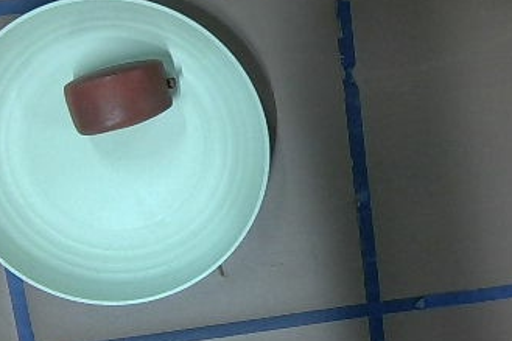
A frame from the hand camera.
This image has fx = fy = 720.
Measure the width of the dark reddish-brown bun from the image.
A) 0.9 inches B) 1.5 inches

B

How far back from the lens is the dark reddish-brown bun?
A) 73.9 inches B) 16.8 inches C) 35.3 inches

B

How long is the dark reddish-brown bun please?
A) 1.6 inches B) 0.7 inches C) 1.1 inches D) 2.5 inches

D

distance camera the plate
A) 35.4 inches B) 19.1 inches

B

The dark reddish-brown bun seen at (117, 98) is how far from the plate seen at (111, 235)?
A) 6.7 inches B) 10.3 inches C) 2.8 inches D) 4.3 inches

D

